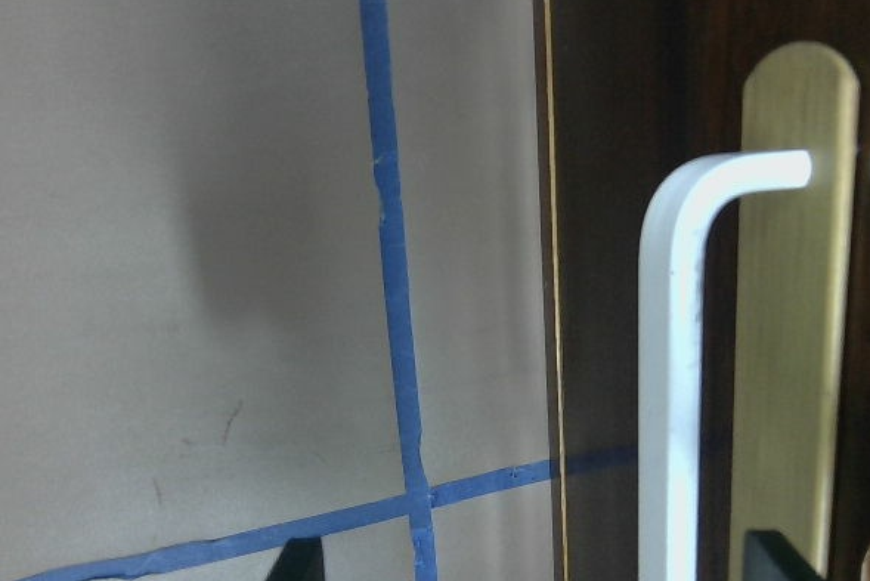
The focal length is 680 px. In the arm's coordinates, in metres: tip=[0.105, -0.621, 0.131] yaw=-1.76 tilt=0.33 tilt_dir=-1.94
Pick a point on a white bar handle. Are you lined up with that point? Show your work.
White bar handle: at (672, 388)
Where the gripper would land: (404, 390)
Error right in the picture ≈ 0.026 m
Error up in the picture ≈ 0.041 m
Picture right, in the arm's axes = (cos(yaw), sin(yaw)) = (cos(-1.76), sin(-1.76)) = (-0.188, -0.982)
Picture up, in the arm's axes = (-sin(yaw), cos(yaw)) = (0.982, -0.188)
Move = error right × picture right + error up × picture up = 0.026 × (-0.188, -0.982) + 0.041 × (0.982, -0.188) = (0.035, -0.033) m
Goal = tip + move = (0.105, -0.621) + (0.035, -0.033) = (0.140, -0.654) m
Distance to move = √(0.035² + (-0.033)²) = 0.048 m
Lined up (within 0.02 m)? 0.048 ≥ 0.02, so no
